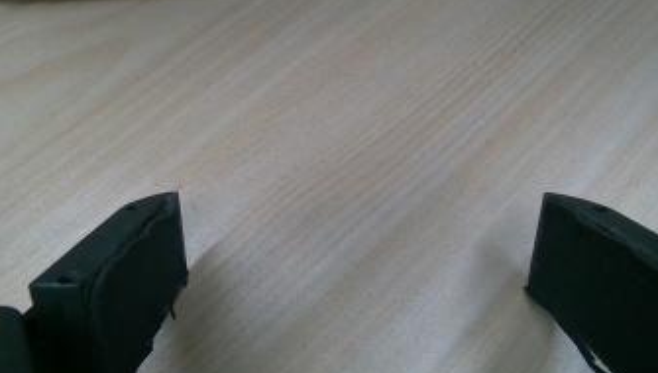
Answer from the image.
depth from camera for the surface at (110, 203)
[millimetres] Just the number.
111
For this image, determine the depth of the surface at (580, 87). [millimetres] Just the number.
131
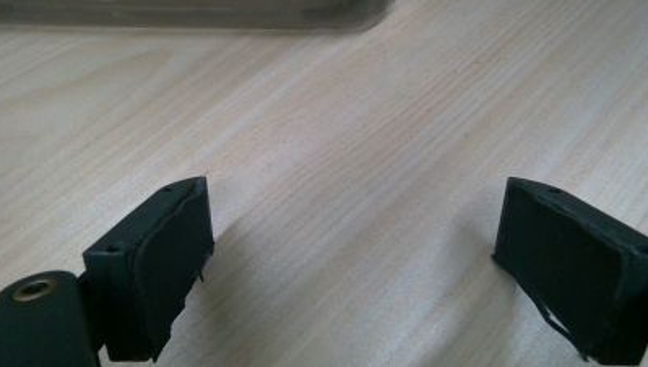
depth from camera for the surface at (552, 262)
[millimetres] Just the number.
74
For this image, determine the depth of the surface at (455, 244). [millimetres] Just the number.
103
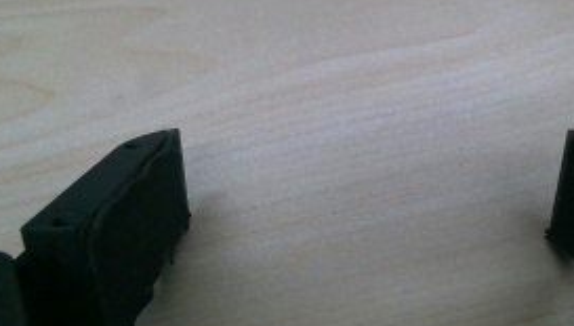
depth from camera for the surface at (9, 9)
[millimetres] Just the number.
138
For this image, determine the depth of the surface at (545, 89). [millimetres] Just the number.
112
